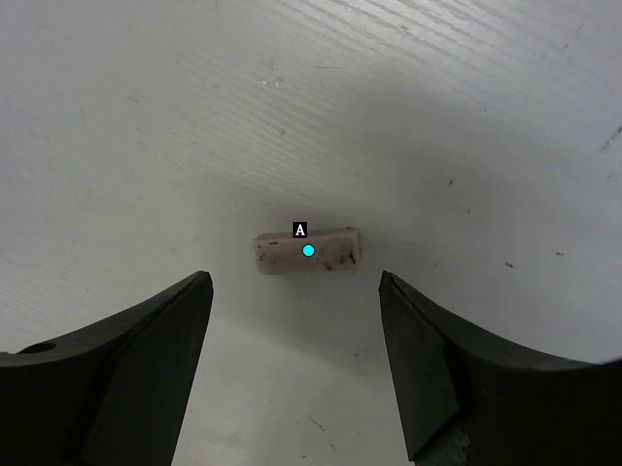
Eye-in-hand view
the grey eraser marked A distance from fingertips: 43 mm.
